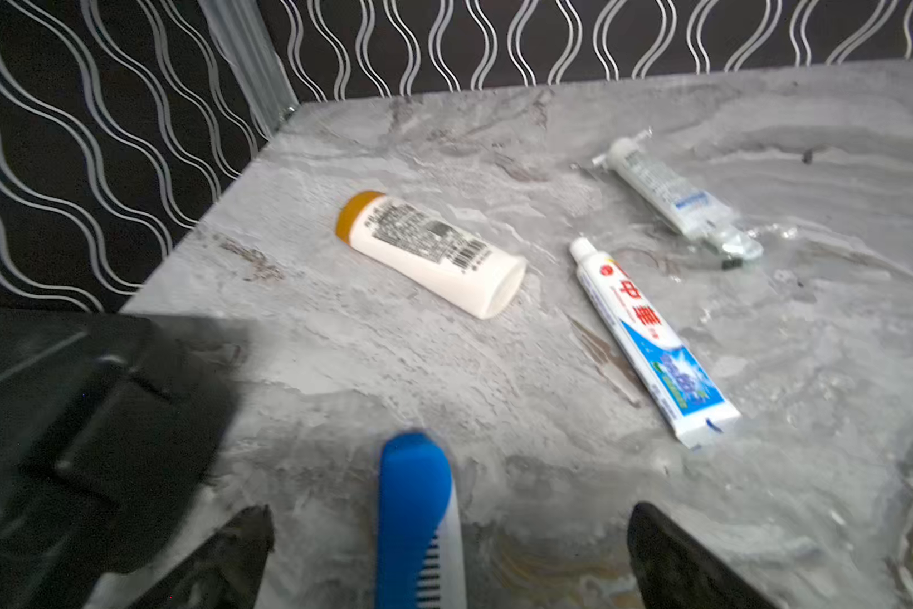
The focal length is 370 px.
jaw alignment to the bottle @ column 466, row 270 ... Right: 0.9 centimeters, then up: 2.4 centimeters.
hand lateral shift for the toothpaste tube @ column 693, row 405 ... Right: 9.4 centimeters.
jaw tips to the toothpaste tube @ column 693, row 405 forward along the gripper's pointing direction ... 5.2 centimeters.
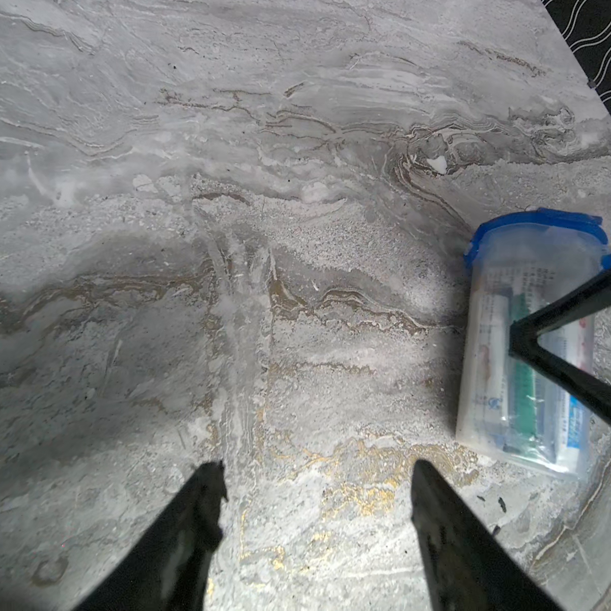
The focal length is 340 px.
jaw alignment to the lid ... Right: 16.8 centimeters, then up: 2.5 centimeters.
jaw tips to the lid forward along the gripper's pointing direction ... 15.5 centimeters.
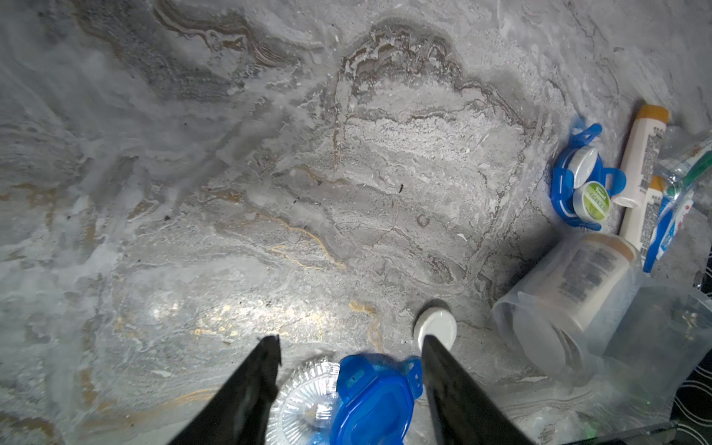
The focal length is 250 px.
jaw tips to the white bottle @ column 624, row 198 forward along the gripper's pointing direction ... 22.5 centimeters.
